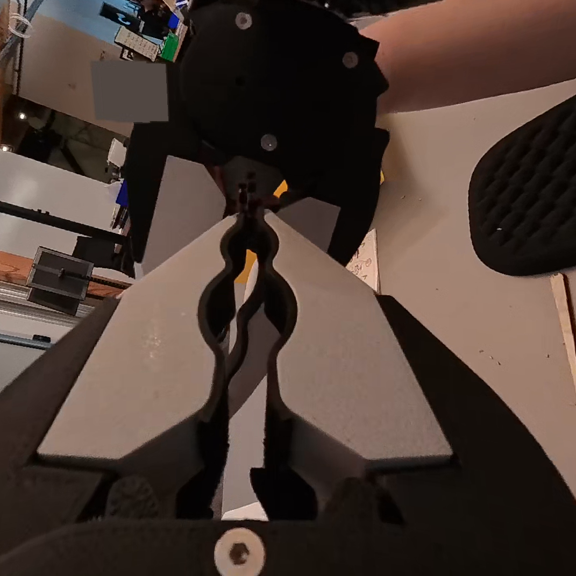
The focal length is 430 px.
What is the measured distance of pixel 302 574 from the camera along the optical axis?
5.2 centimetres

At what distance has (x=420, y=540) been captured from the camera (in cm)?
5.5

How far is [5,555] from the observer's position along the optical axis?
0.05 metres

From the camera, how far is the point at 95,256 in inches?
137.23

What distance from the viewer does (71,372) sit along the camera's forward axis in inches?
3.02

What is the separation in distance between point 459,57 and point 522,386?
232 mm

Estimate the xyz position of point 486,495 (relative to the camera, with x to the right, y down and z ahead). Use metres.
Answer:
(0.027, 0.028, 0.065)

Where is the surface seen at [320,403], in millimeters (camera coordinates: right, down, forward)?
(5, 19, 75)

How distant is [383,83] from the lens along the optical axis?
15.6cm

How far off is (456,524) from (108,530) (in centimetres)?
4.4

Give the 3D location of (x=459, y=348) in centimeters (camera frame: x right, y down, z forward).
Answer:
(14.5, 5.0, 39.2)

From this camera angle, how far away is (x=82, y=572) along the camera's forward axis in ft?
0.16

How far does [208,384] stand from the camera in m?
0.08

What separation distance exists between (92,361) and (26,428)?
0.050 feet

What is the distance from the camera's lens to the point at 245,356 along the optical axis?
0.16m
